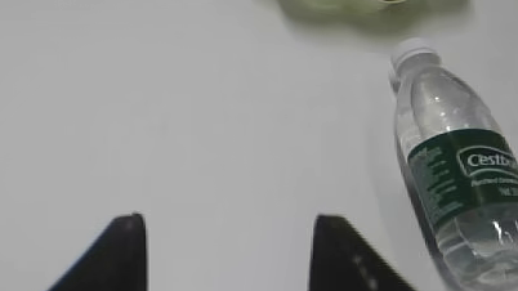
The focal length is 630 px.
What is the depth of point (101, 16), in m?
0.538
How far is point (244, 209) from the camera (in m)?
0.403
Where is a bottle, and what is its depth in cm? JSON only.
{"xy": [486, 218], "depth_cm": 34.1}
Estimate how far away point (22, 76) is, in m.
0.491
